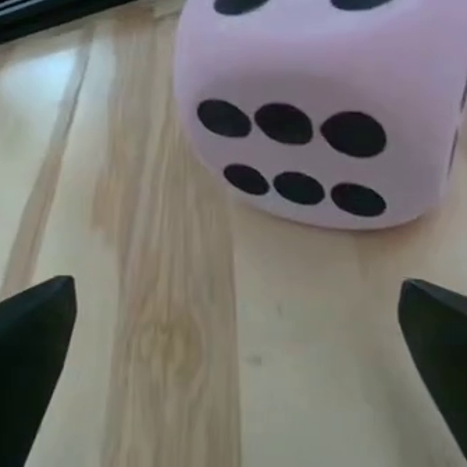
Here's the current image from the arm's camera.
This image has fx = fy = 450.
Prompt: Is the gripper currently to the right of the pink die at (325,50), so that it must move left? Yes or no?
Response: no

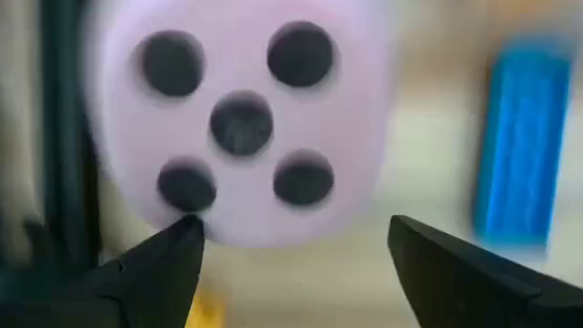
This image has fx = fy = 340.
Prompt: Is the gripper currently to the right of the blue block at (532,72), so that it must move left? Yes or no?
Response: no

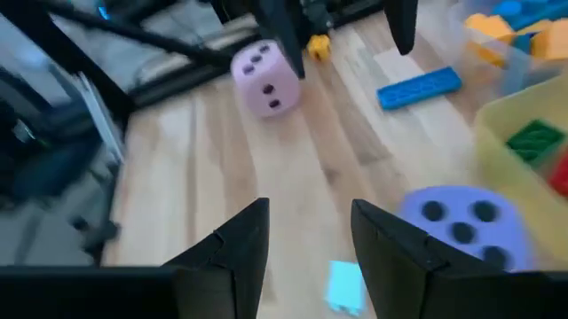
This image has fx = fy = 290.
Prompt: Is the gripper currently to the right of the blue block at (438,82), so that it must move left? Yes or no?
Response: no

